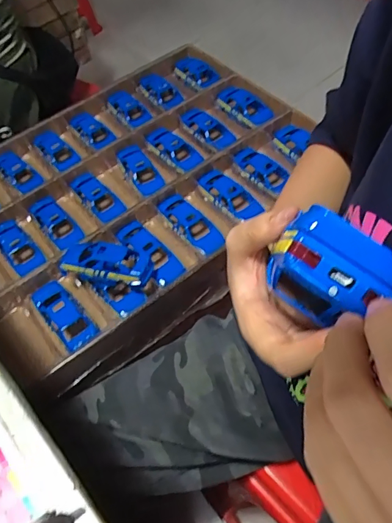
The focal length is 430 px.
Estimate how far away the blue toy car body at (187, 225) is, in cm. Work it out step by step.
Opposite edges: (162, 200), (220, 249)
Physical span: about 11.8 cm
Span in pixels = sqrt((220 - 162)^2 + (249 - 200)^2) = 76 px
Distance = focal length * physical span / span in pixels = 430 * 11.8 / 76 = 66.8 cm
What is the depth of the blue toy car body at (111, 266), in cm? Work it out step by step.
Opposite edges: (62, 254), (152, 273)
Physical span: about 12.8 cm
Span in pixels = sqrt((152 - 62)^2 + (273 - 254)^2) = 92 px
Distance = focal length * physical span / span in pixels = 430 * 12.8 / 92 = 59.8 cm
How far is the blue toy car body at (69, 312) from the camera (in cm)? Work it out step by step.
Opposite edges: (42, 286), (86, 344)
Physical span: about 10.2 cm
Span in pixels = sqrt((86 - 42)^2 + (344 - 286)^2) = 73 px
Distance = focal length * physical span / span in pixels = 430 * 10.2 / 73 = 60.1 cm
